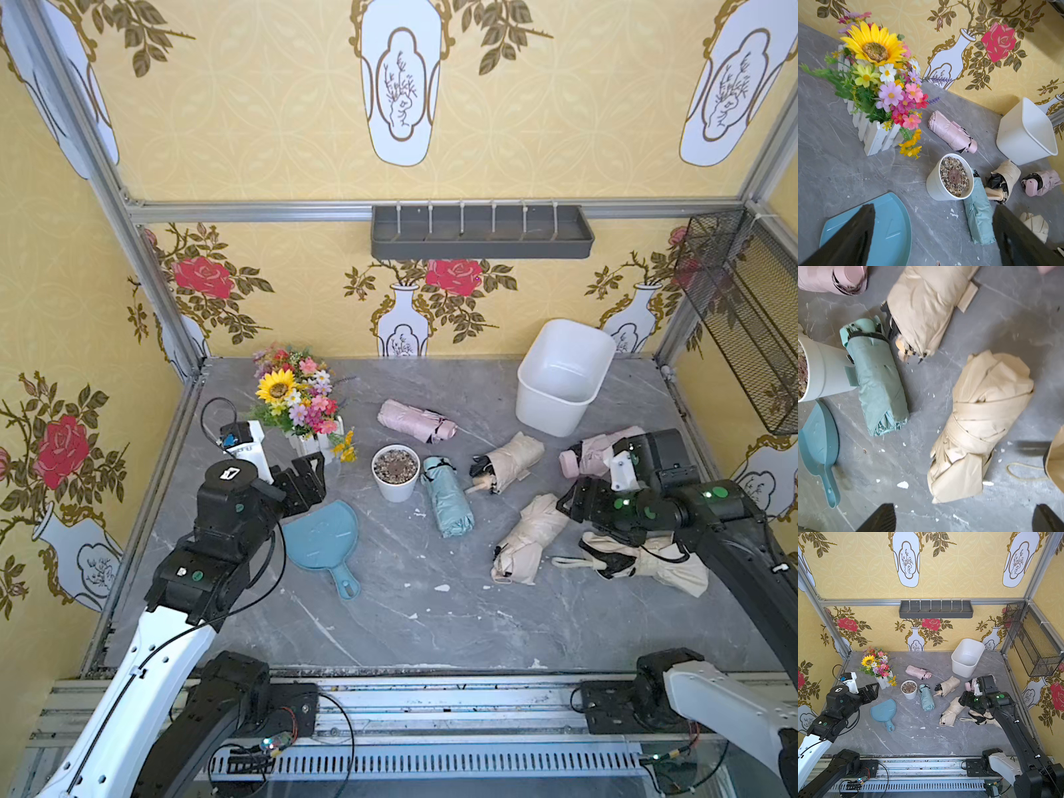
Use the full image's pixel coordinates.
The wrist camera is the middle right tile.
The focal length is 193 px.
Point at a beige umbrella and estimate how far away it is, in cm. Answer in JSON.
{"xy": [980, 425], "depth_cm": 19.1}
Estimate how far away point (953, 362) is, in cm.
26.2
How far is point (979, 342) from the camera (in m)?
0.242
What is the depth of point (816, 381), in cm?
27.6
